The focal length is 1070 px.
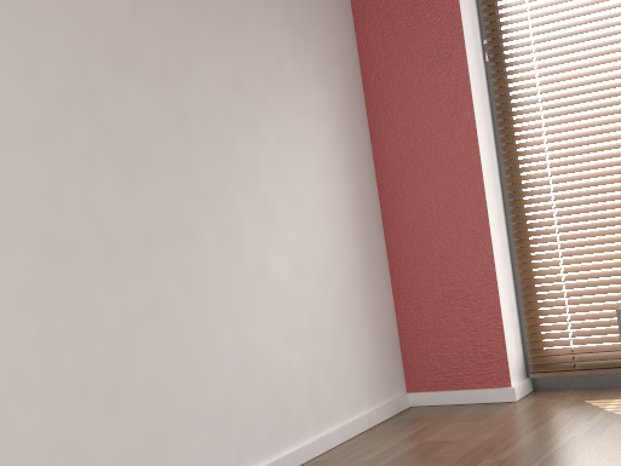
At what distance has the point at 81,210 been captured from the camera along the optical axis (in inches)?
124

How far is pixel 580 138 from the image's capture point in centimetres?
465

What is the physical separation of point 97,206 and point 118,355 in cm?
45

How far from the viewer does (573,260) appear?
4.64m

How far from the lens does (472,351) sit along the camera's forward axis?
470 cm

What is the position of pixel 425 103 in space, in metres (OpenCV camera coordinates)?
(0.50, -0.56, 4.73)

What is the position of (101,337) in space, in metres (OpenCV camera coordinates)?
(-0.62, 0.31, 3.14)

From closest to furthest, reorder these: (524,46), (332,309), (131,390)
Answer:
(131,390)
(332,309)
(524,46)

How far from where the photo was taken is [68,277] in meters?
3.05

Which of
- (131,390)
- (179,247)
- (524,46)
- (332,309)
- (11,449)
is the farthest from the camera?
(524,46)

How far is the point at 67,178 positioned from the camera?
3.11 metres

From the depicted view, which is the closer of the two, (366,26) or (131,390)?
(131,390)

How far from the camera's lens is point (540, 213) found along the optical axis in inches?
185

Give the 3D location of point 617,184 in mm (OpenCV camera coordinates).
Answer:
(1294, -200, 4587)

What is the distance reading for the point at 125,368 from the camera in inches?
127

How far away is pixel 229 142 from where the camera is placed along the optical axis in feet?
12.7

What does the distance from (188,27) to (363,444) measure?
1.72 metres

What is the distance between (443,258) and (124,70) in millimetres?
1877

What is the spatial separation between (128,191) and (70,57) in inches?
17.3

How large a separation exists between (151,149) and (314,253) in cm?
104

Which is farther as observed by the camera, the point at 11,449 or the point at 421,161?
the point at 421,161

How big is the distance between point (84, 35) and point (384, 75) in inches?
72.8

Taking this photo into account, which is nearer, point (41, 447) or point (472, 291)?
point (41, 447)
